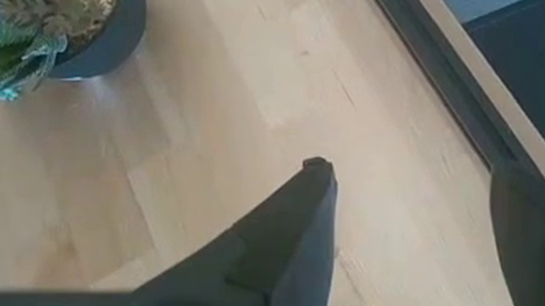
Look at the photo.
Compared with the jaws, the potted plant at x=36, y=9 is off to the left.
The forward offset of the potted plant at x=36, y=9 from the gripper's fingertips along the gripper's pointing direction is 17.9 centimetres.
